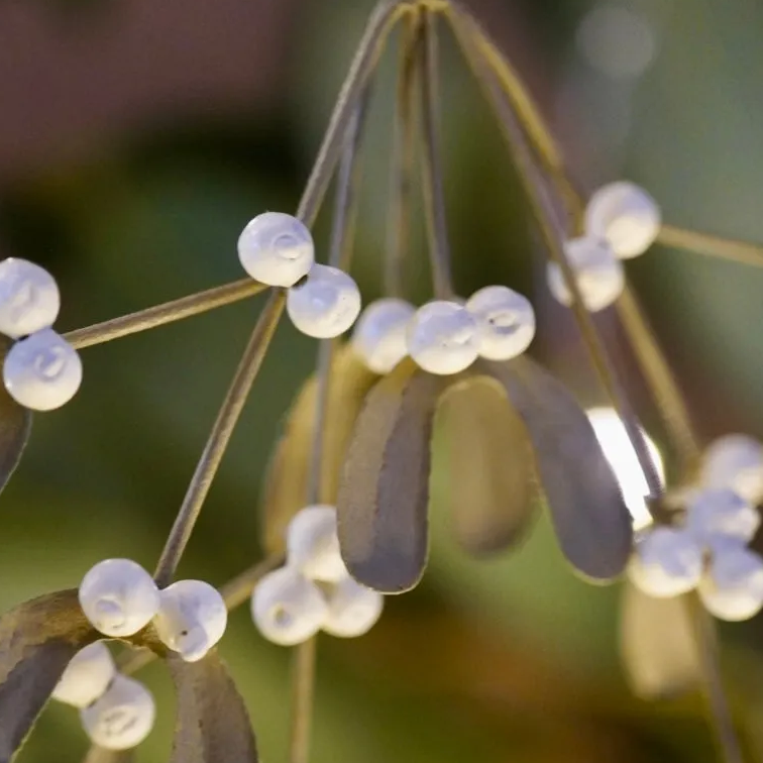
[request] how far is the thin metal stem at <164, 314> from the glossy white bead at <118, 597> in real life
[reply] roughly 0.038 meters
[request] camera to the glossy white bead at <118, 597> distance pls
[reply] It's about 0.228 meters away.
[request] Need depth of the thin metal stem at <164, 314> from the camera.
[reply] The thin metal stem at <164, 314> sits about 0.239 meters away.
[request] Less than 0.1 meters from the camera: is that where the surface at <380, 520> is? Yes or no?
[reply] No
[request] How far does the camera sit from the surface at <676, 559>?
[reply] Looks like 0.257 meters.
[request] How far off is the surface at <725, 474> from whoever took this picture?
[reply] The depth is 0.300 meters.
[request] Quick one: depth of the surface at <437, 370>?
[reply] 0.242 meters or so.
[request] Estimate, in the real 3D scene, the distance from the surface at <676, 559> to the surface at <437, 370>.
[reply] The distance is about 0.046 meters.
